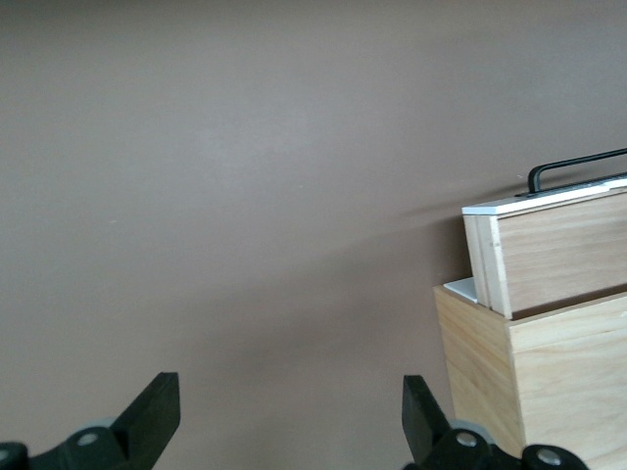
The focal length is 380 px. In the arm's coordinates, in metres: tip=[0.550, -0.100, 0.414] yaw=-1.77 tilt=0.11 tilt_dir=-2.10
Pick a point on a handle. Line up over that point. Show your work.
Handle: pixel (534, 175)
Spot straight below the gripper: (280, 246)
Error right in the picture ≈ 0.310 m
Error up in the picture ≈ 0.098 m
Picture right, in the arm's axes = (cos(yaw), sin(yaw)) = (cos(-1.77), sin(-1.77)) = (-0.198, -0.980)
Picture up, in the arm's axes = (-sin(yaw), cos(yaw)) = (0.980, -0.198)
Move = error right × picture right + error up × picture up = 0.310 × (-0.198, -0.980) + 0.098 × (0.980, -0.198) = (0.035, -0.323) m
Target = tip + move = (0.550, -0.100) + (0.035, -0.323) = (0.585, -0.423) m
Distance to move = √(0.035² + (-0.323)²) = 0.325 m
Lined up to begin with (within 0.02 m)? 0.325 ≥ 0.02, so no
